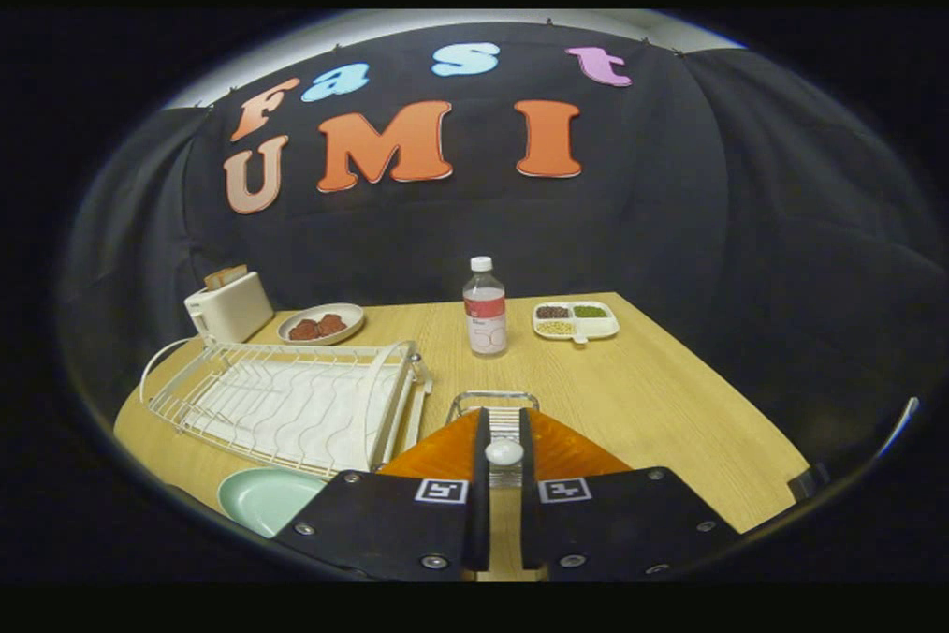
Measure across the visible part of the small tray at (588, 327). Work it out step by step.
Real span ≈ 15.8 cm
Edges: (532, 322), (618, 322)
Apparent span = 618 - 532 = 86 px
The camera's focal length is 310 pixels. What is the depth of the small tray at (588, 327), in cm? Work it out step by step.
Depth = focal length * real span / apparent span = 310 * 15.8 / 86 = 57.0 cm
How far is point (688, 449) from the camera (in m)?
0.25
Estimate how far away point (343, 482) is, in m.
0.07
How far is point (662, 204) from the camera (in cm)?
66.0
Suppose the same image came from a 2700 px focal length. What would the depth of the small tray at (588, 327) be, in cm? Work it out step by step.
Depth = focal length * real span / apparent span = 2700 * 15.8 / 86 = 496.0 cm
